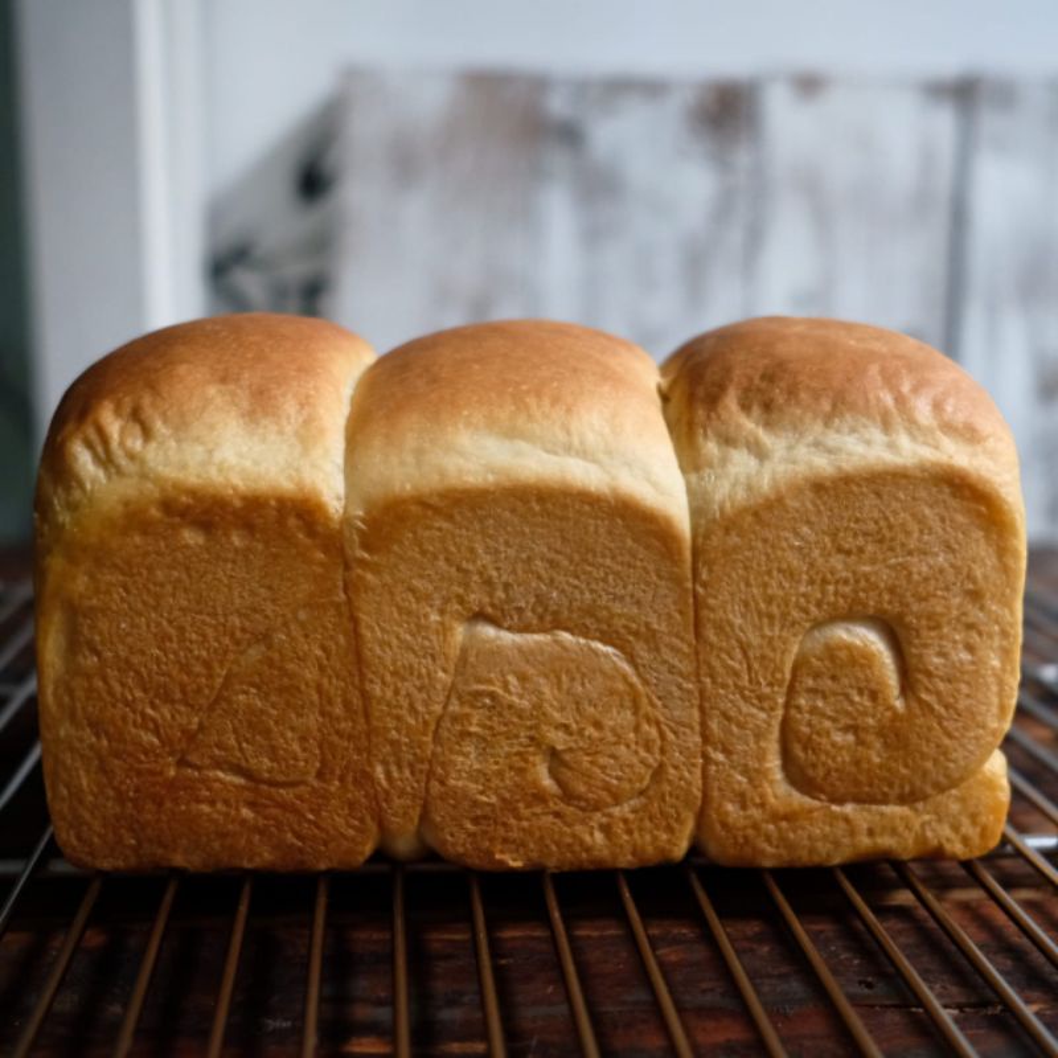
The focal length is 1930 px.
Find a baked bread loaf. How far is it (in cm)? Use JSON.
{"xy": [203, 605], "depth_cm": 41.0}
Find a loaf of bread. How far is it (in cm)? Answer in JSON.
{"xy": [525, 599], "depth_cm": 41.1}
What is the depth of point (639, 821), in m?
0.42
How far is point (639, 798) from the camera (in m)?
0.42
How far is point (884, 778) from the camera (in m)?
0.42
